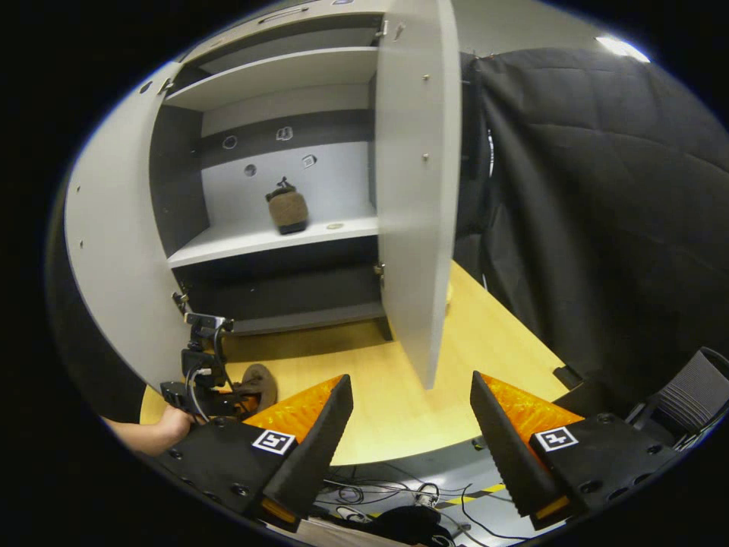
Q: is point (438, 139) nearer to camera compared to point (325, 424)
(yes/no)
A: no
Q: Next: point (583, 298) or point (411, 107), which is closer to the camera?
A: point (411, 107)
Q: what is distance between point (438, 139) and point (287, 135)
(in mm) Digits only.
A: 585
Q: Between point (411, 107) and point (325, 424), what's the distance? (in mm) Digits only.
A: 301
